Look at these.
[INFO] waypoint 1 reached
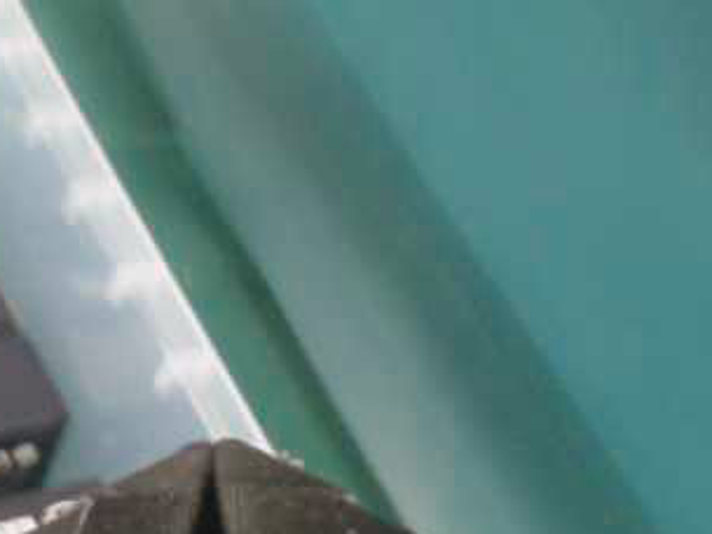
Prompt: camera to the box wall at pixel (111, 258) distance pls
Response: 0.397 m

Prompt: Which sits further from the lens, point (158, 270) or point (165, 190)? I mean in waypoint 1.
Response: Point (165, 190)

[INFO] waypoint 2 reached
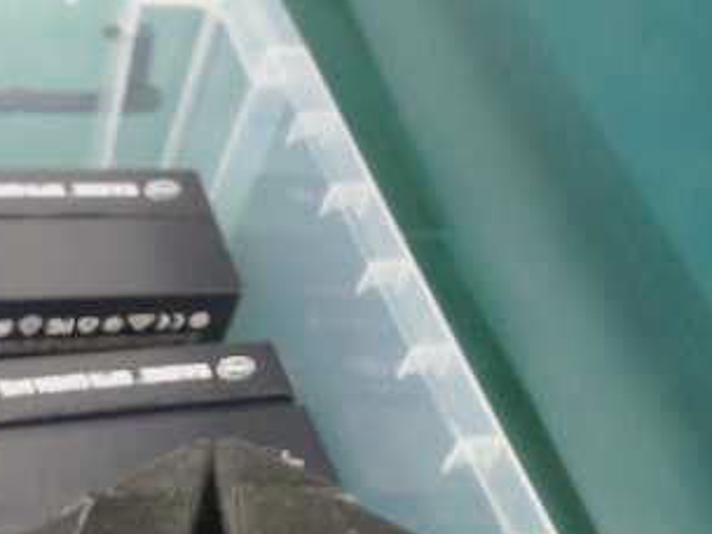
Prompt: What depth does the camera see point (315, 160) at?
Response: 0.440 m

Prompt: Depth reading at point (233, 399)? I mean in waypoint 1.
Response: 0.371 m

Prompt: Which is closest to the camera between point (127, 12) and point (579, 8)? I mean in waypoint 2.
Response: Point (127, 12)

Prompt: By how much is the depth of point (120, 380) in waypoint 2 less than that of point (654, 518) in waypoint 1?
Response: 0.097 m

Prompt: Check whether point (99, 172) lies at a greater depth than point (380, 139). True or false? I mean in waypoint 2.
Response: False

